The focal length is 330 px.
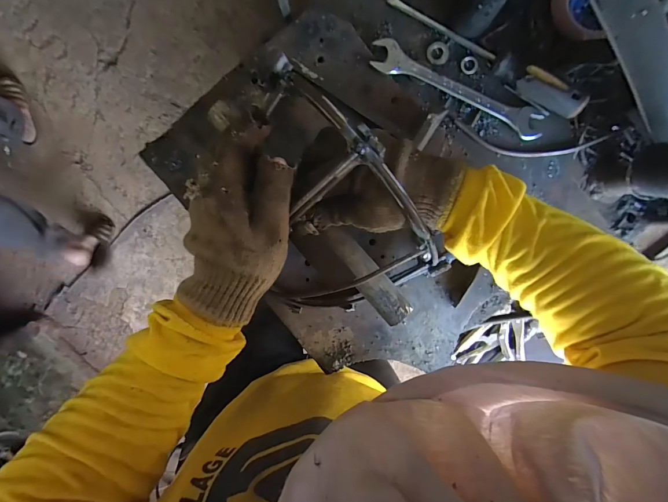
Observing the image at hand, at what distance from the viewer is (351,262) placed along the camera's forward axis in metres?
0.33

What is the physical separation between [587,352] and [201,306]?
0.30m

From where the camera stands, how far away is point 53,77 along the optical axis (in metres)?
1.18

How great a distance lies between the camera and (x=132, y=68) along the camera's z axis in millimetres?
1160

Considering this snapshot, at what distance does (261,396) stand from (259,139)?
249 mm

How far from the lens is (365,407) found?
0.759 ft

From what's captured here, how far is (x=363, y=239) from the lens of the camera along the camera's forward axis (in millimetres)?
385

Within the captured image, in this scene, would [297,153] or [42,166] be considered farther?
[42,166]

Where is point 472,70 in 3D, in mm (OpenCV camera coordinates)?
(161, -209, 380)

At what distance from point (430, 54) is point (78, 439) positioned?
1.586ft

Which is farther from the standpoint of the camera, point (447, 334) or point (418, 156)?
point (447, 334)

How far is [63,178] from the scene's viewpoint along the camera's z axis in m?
1.24

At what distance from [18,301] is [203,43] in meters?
1.25

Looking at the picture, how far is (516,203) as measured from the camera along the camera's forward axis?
26.0 centimetres

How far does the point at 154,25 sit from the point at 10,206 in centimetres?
74.8

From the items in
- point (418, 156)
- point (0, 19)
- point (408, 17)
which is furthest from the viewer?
point (0, 19)

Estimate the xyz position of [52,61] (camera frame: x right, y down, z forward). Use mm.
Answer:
(-1000, -672, 1168)

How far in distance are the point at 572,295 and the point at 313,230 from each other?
21.0 cm

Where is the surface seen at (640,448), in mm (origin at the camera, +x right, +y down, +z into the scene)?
(157, 101, 168)

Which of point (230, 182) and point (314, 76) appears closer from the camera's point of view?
point (230, 182)

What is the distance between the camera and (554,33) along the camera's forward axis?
367mm

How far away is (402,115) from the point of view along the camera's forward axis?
36.9 centimetres

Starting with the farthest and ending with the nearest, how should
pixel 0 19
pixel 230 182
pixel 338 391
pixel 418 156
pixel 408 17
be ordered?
pixel 0 19 > pixel 408 17 > pixel 338 391 > pixel 418 156 > pixel 230 182
